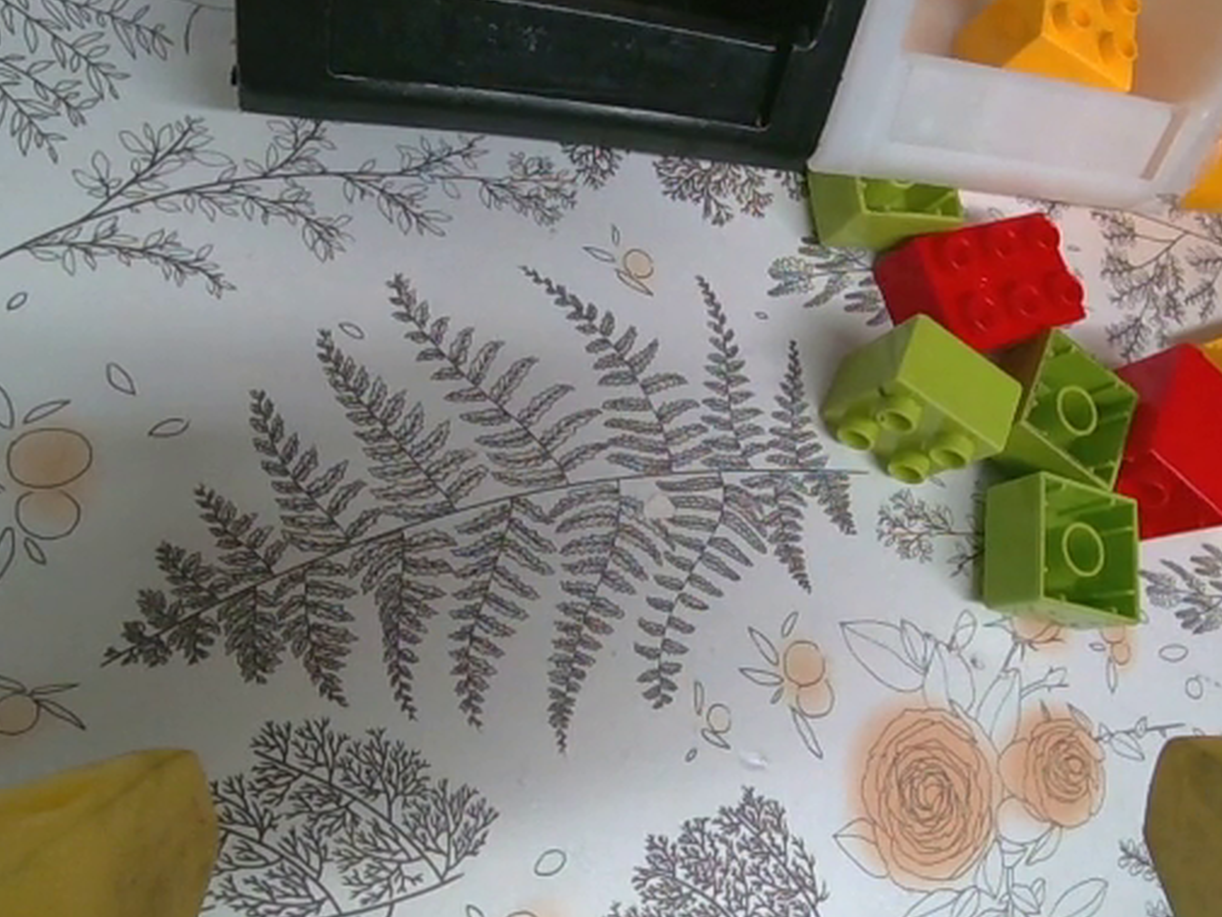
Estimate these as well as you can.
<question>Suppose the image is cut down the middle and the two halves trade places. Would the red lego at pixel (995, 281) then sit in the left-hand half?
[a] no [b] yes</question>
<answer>b</answer>
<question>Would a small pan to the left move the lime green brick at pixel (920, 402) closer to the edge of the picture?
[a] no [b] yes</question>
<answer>b</answer>
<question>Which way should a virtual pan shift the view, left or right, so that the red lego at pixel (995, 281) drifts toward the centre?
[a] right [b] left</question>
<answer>a</answer>
